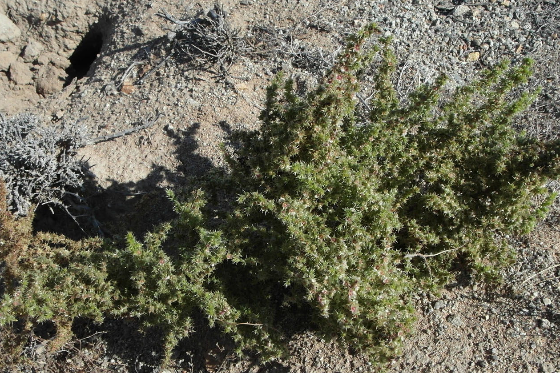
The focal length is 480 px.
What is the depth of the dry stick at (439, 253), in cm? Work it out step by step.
Edge pixels: (404, 255), (462, 247)
True size ≈ 33.8 cm
Size in the image = √((462 − 404)² + (255 − 247)²) = 59 px
Distance from the camera = focal length × true size ÷ size in the image = 480 × 33.8 ÷ 59 = 275.0 cm
